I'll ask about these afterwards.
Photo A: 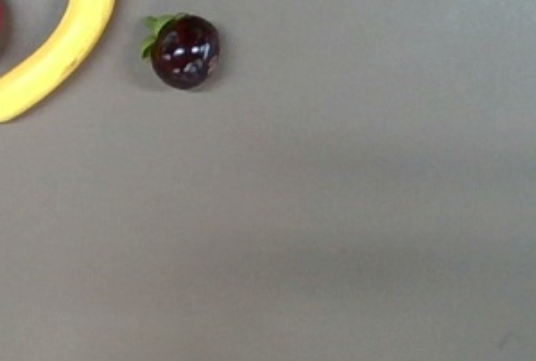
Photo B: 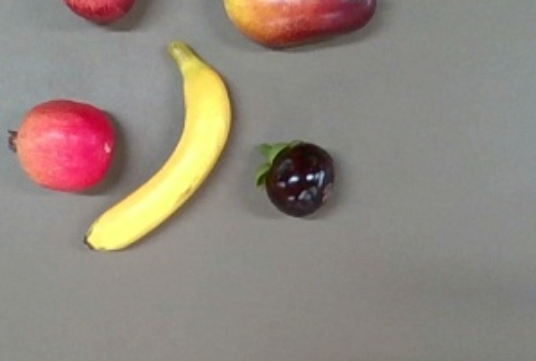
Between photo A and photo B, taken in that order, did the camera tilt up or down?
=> Up.
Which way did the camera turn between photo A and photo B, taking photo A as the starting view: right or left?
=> Left.
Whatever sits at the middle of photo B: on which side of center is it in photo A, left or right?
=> Left.
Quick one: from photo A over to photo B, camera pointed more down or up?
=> Up.
